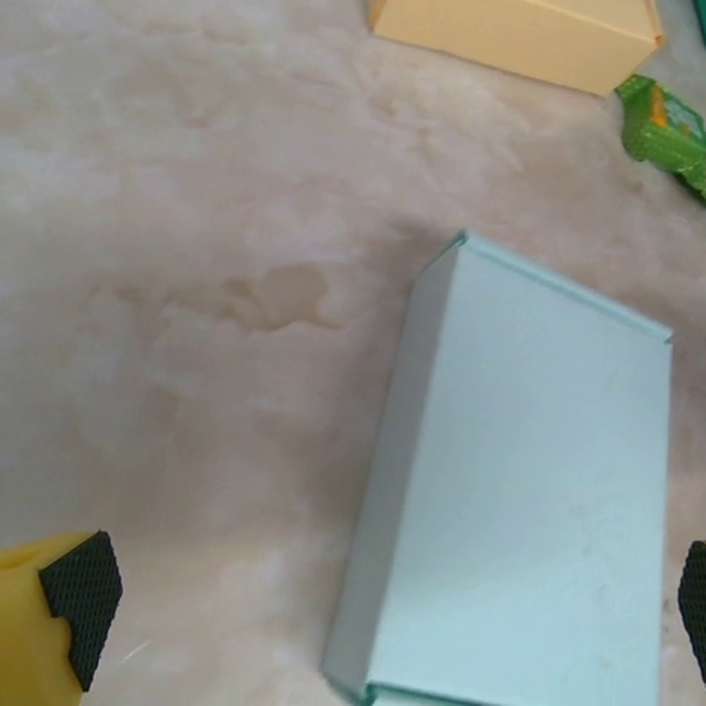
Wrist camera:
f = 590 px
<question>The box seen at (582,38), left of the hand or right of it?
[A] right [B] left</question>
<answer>A</answer>
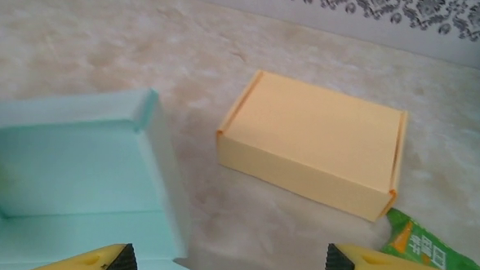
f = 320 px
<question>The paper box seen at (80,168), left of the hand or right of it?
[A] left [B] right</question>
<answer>A</answer>
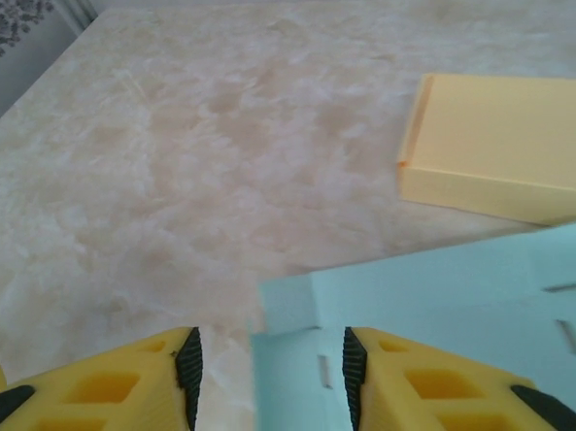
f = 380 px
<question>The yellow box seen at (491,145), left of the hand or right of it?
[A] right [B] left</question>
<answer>A</answer>
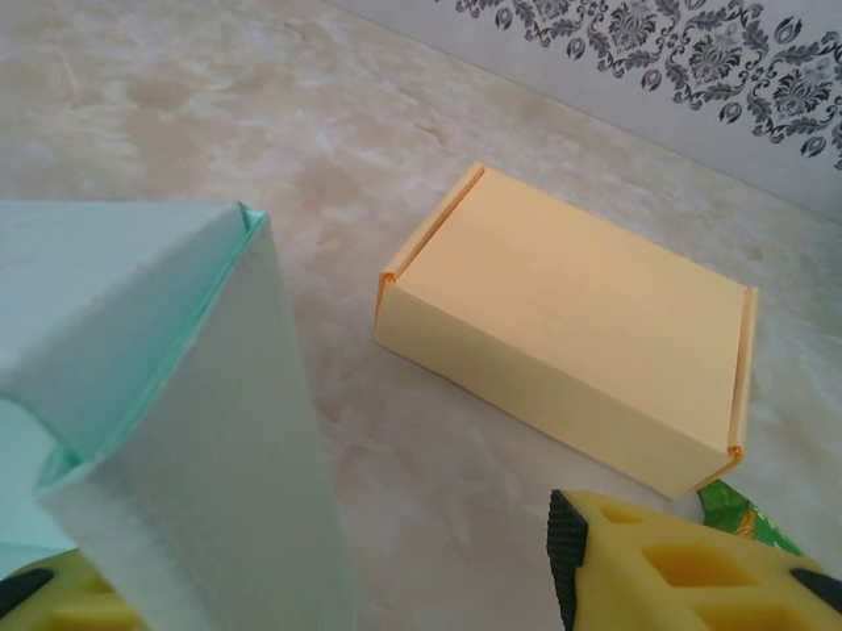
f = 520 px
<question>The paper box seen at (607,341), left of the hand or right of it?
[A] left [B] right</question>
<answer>B</answer>
